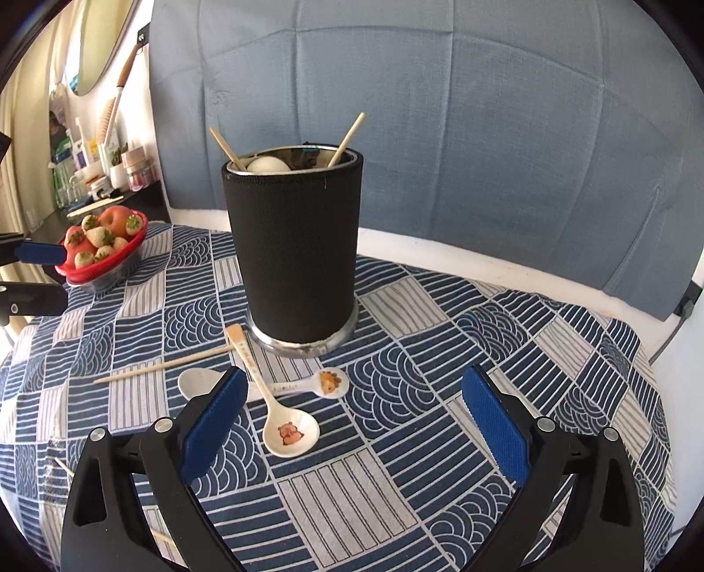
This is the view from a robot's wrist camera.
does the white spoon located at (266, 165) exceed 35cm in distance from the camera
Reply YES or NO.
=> NO
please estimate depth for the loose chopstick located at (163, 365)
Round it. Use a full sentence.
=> Along the camera's viewing axis, the loose chopstick located at (163, 365) is 21cm out.
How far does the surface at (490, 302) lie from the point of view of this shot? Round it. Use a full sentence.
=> Measured from the camera, the surface at (490, 302) is 30cm away.
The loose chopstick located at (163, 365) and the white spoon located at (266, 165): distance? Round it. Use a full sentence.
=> As the crow flies, the loose chopstick located at (163, 365) to the white spoon located at (266, 165) is 21cm.
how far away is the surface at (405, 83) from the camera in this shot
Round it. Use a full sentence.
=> The surface at (405, 83) sits 25cm from the camera.
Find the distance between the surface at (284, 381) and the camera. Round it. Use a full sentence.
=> The surface at (284, 381) sits 22cm from the camera.
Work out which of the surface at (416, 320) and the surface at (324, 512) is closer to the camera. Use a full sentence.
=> Of the surface at (416, 320) and the surface at (324, 512), the lower depth value goes to the surface at (324, 512).
